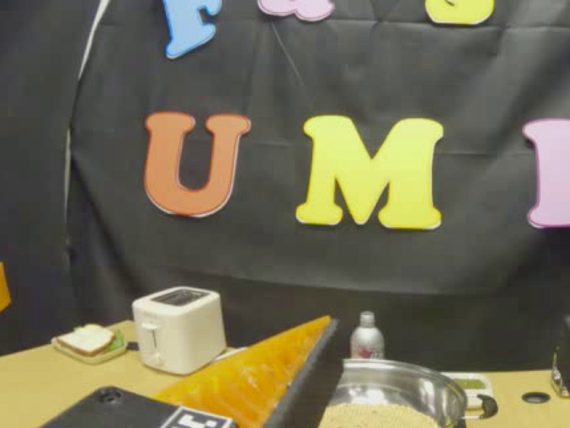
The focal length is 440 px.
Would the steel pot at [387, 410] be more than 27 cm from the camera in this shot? Yes.
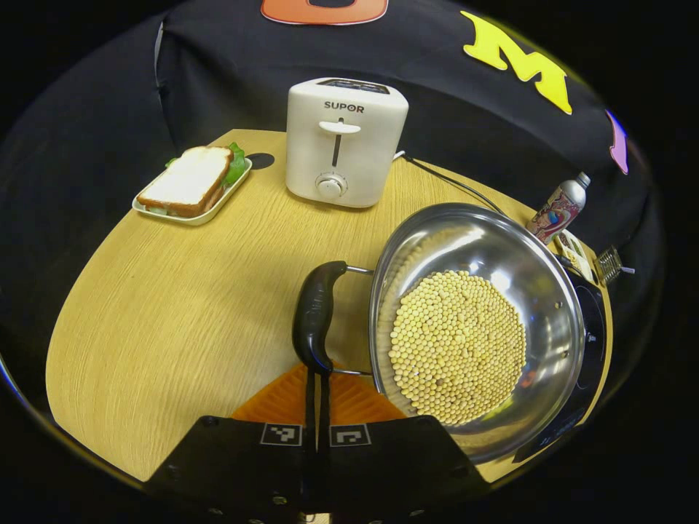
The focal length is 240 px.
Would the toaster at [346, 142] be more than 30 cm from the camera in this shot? No.
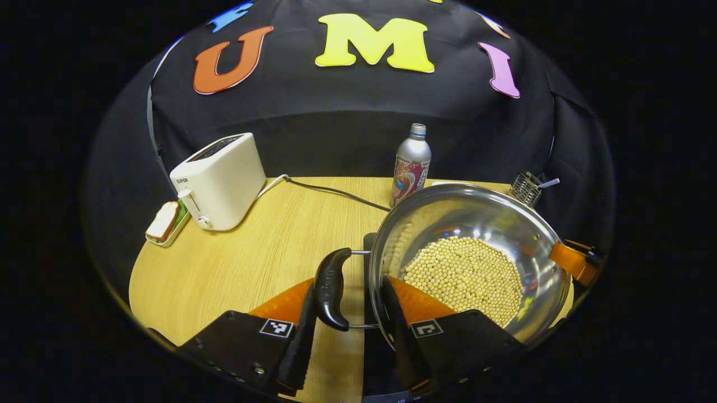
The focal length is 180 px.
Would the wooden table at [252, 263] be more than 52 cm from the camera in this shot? No.
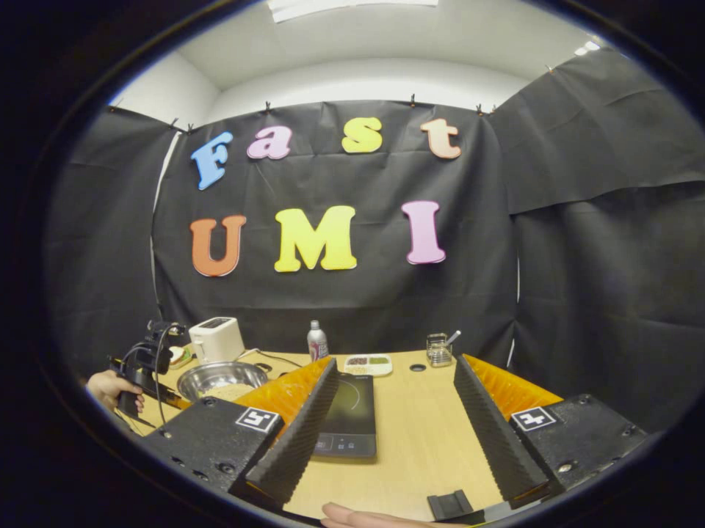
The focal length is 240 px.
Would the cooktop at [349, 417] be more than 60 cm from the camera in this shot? No.
